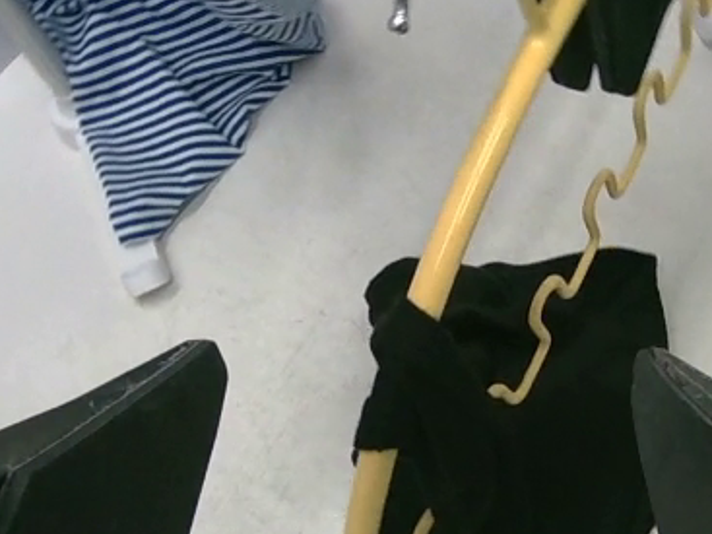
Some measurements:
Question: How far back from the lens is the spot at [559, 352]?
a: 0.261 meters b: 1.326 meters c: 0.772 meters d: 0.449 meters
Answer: d

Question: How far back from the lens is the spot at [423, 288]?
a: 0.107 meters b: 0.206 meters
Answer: b

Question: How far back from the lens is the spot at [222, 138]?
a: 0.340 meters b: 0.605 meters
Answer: b

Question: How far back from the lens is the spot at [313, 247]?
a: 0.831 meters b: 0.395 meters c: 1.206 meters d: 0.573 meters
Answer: d

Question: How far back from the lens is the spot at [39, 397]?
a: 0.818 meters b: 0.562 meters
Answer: b

